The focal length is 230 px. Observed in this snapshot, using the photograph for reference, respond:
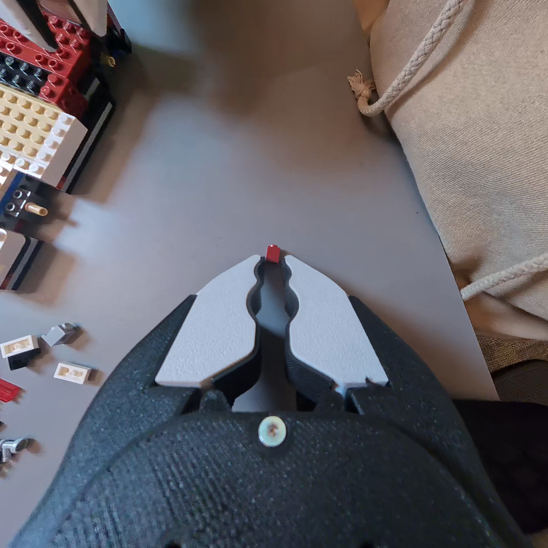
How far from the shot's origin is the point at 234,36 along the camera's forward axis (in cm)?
16.4

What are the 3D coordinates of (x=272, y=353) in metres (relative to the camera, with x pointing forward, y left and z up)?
(0.141, 0.001, -0.049)

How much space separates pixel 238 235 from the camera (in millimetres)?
148

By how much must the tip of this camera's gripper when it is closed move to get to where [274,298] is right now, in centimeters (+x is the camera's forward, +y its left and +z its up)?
(0.1, -0.1, -2.5)

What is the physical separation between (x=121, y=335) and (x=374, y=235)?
6.70 inches

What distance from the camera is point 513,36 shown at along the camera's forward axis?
0.304 feet

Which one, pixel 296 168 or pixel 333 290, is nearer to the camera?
pixel 333 290

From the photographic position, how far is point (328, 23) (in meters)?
0.17

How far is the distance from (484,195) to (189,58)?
205 mm

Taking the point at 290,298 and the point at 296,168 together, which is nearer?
the point at 290,298

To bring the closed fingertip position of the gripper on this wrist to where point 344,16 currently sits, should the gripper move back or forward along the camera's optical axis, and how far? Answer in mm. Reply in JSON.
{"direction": "forward", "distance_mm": 27}

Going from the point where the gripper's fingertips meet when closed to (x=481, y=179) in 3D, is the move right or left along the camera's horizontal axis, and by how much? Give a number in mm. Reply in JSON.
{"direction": "right", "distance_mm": 107}

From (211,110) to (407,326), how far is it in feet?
0.64

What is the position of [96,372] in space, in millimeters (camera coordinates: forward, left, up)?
(134, 103, -57)

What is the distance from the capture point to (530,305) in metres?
0.13

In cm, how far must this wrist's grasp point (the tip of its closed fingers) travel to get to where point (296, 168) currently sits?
6.5

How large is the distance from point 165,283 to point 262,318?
0.06 metres

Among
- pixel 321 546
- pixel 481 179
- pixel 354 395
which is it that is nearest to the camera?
pixel 321 546

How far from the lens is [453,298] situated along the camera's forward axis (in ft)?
0.50

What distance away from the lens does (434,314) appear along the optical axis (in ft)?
0.49

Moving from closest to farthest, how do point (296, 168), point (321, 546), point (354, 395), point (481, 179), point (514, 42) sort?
point (321, 546)
point (354, 395)
point (514, 42)
point (481, 179)
point (296, 168)

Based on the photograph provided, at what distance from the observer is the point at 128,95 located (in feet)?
0.51

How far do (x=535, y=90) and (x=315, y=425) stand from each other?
0.15 meters

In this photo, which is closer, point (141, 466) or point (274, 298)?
point (141, 466)

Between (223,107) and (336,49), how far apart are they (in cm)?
9.5

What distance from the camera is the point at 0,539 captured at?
0.12 metres

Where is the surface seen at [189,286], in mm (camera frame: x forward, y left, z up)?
(143, 53, -8)
